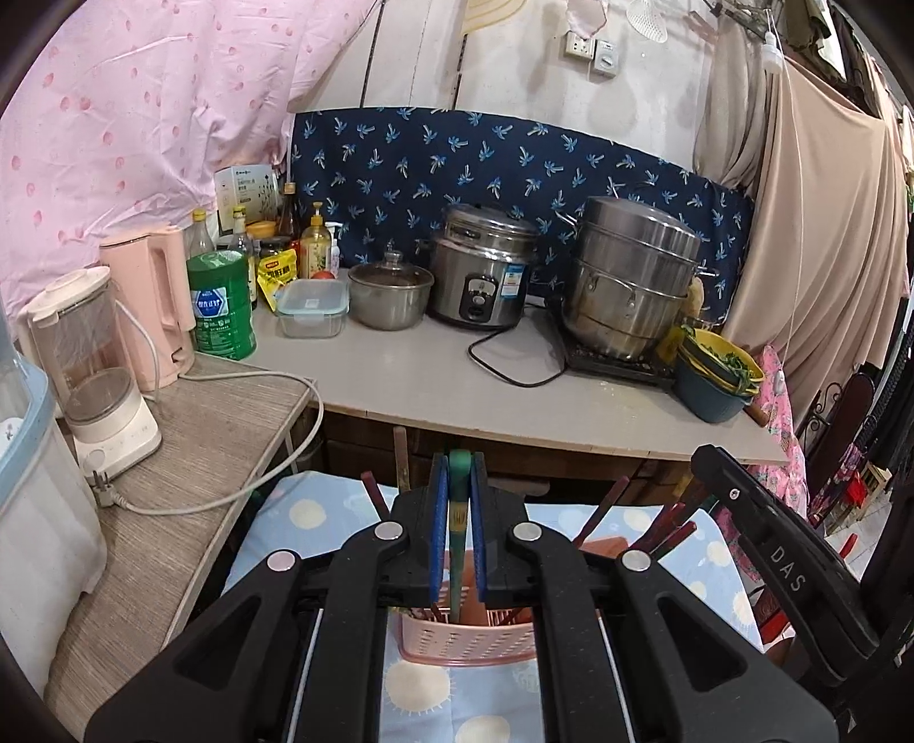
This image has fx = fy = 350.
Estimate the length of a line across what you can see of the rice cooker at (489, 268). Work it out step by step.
Actual size ≈ 22.4 cm
Endpoints: (431, 261), (530, 274)
Apparent size = √((530 − 431)² + (274 − 261)²) = 100 px
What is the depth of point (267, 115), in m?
0.63
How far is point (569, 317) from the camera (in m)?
0.75
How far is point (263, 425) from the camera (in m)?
0.41
